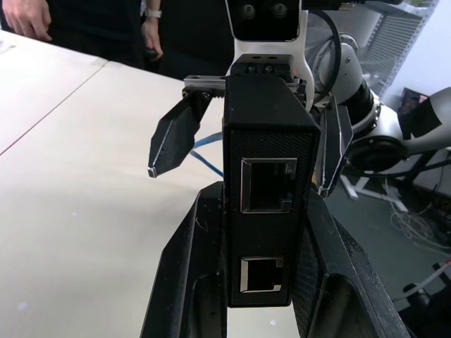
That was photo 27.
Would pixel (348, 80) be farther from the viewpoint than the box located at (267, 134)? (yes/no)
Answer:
yes
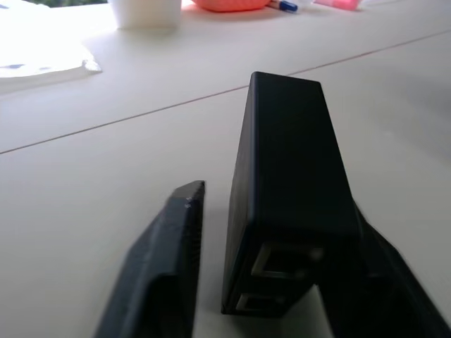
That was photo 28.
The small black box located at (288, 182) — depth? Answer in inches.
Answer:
2.6 inches
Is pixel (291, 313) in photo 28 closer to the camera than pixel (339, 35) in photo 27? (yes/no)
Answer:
yes
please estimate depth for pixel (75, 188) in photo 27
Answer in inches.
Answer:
11.1 inches
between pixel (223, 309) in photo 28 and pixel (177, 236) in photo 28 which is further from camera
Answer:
pixel (223, 309) in photo 28
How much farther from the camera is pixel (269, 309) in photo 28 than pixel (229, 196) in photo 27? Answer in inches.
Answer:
0.8 inches
